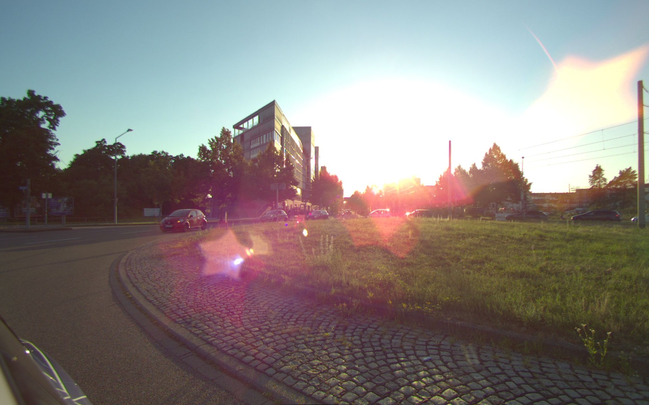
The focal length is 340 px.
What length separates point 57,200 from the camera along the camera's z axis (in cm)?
4663

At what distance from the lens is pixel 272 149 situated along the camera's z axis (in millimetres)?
55401

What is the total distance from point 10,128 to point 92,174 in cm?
1820

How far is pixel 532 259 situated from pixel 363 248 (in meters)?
4.12

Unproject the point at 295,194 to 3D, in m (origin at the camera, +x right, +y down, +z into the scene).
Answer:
(-4.12, -1.21, 57.59)

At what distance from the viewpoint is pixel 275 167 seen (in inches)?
2113

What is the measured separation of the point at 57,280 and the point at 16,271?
2180 millimetres

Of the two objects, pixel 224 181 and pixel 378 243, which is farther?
pixel 224 181

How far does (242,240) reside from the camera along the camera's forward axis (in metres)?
12.5

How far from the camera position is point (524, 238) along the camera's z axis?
11373 millimetres

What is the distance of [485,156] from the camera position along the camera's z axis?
2770 inches

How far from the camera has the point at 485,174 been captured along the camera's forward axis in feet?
222

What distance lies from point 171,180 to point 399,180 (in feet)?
116

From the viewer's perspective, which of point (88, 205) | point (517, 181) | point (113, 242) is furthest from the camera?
point (517, 181)

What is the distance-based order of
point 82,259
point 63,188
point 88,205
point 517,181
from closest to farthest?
1. point 82,259
2. point 63,188
3. point 88,205
4. point 517,181

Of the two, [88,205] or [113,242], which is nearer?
[113,242]

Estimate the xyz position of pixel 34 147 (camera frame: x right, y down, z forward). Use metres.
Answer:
(-33.62, -6.17, 39.78)

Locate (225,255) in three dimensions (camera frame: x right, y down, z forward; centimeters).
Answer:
(-245, 137, 877)

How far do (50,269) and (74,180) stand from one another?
58.1 meters

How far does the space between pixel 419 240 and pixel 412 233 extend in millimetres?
2280

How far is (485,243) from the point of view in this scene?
1018 centimetres

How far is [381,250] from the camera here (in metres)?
9.20
